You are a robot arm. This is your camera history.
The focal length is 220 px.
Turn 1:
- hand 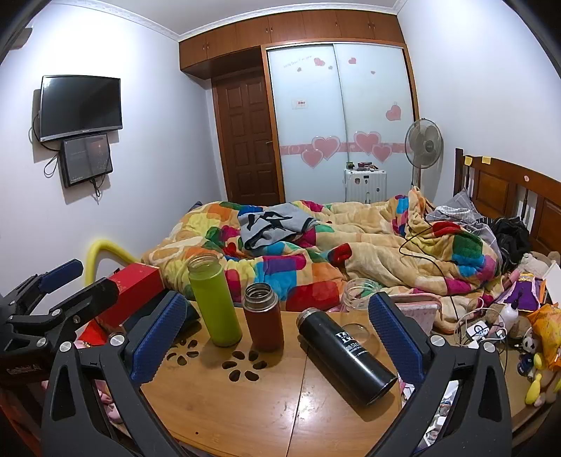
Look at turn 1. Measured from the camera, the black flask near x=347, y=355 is 27 centimetres away.
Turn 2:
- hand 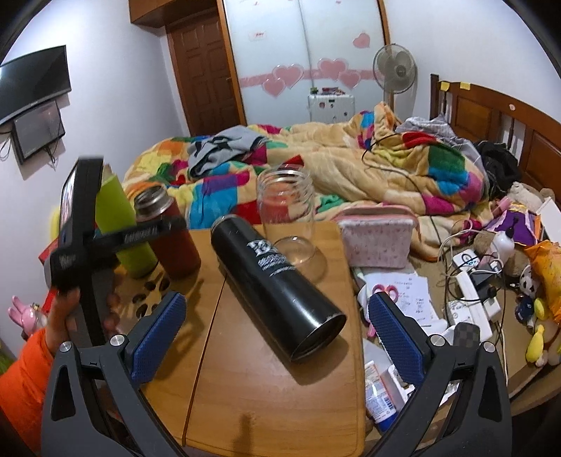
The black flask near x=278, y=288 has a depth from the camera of 19 centimetres.
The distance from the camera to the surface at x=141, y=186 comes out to 62 centimetres.
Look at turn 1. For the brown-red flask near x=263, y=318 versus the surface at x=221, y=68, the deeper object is the surface at x=221, y=68.
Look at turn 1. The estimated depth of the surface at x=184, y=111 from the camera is 207 centimetres.
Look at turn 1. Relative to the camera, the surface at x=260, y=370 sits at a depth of 32 centimetres.
